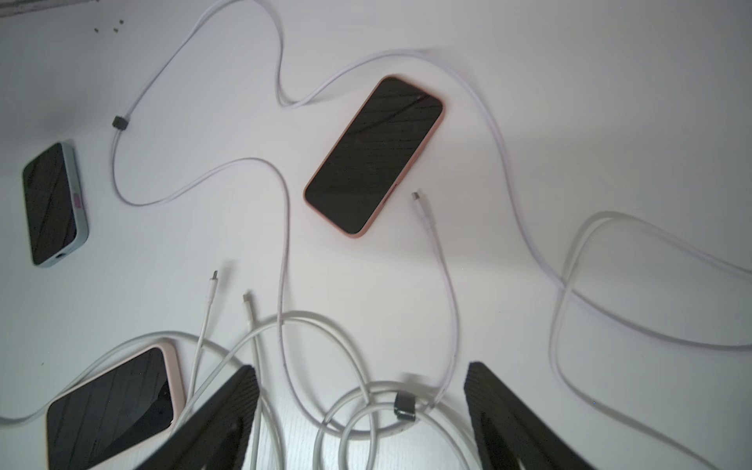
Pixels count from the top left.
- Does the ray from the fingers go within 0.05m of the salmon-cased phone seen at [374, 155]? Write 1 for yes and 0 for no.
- 1
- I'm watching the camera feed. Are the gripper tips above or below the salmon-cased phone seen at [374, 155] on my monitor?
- below
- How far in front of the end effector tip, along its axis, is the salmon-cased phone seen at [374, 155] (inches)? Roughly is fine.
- 8in
